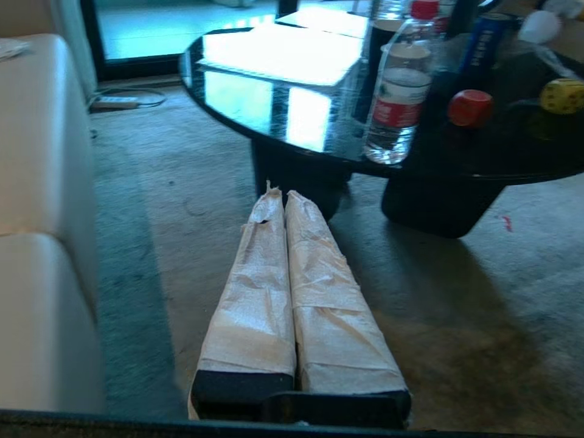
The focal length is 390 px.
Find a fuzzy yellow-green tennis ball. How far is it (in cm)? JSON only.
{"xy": [565, 93], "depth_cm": 68.9}
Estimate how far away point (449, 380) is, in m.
0.780
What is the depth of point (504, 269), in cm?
100.5
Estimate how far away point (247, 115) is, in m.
0.682
